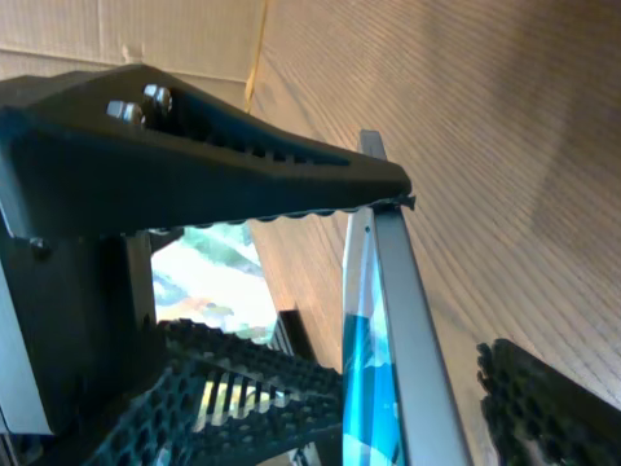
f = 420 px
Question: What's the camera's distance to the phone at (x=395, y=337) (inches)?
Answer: 2.4

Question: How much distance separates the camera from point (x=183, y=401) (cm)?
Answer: 9.6

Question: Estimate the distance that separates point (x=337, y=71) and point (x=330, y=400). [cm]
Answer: 32.2

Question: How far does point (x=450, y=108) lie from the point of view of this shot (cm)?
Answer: 24.3

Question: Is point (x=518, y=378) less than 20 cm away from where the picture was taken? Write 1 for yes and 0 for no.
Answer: 1

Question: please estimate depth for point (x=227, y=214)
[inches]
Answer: 3.1

